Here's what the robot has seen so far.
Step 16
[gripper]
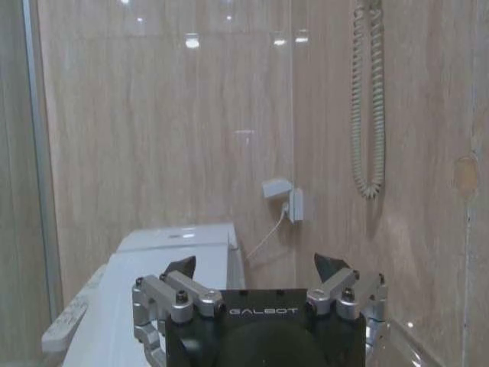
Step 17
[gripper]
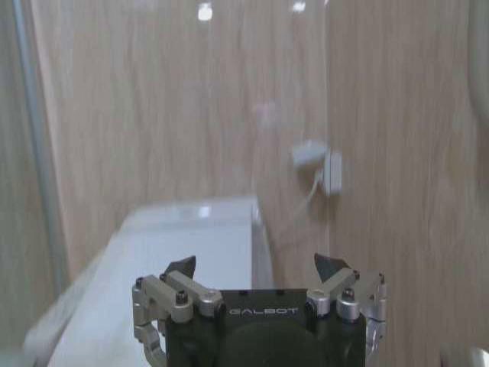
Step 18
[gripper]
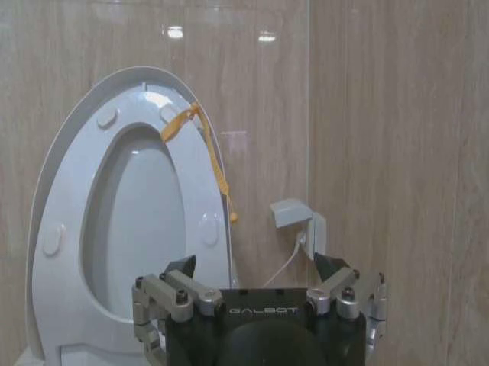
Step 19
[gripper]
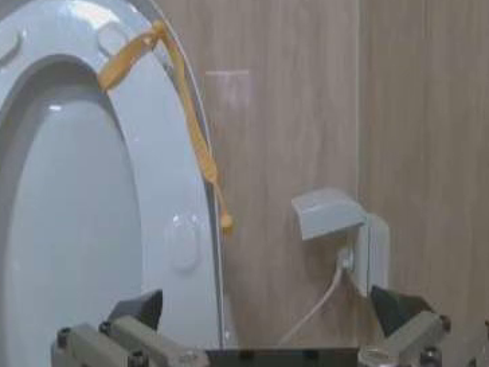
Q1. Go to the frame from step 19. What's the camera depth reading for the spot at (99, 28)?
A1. 21.0 inches.

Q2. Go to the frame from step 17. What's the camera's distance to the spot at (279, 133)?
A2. 33.4 inches.

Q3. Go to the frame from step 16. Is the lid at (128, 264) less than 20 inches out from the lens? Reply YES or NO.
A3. NO.

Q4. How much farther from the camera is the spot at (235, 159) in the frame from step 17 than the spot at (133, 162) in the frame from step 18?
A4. 12.1 inches.

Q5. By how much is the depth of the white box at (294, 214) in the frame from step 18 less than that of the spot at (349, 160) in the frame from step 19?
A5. 5.4 inches.

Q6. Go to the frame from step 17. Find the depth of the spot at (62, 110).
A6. 32.9 inches.

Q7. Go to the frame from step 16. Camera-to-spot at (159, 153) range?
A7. 38.3 inches.

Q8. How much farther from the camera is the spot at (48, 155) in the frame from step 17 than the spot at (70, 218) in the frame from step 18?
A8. 14.5 inches.

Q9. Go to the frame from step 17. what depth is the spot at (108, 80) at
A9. 32.6 inches.

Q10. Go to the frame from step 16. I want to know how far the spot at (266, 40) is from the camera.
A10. 38.2 inches.

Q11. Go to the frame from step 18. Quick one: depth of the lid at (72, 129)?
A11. 20.8 inches.

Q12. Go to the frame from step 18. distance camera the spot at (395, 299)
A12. 17.2 inches.

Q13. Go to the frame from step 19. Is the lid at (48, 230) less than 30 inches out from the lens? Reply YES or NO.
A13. YES.

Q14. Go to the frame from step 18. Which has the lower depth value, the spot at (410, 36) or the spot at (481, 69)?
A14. The spot at (481, 69).

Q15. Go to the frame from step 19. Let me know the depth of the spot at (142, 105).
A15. 20.5 inches.

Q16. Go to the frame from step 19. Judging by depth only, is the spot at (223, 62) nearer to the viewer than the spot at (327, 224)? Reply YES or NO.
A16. NO.

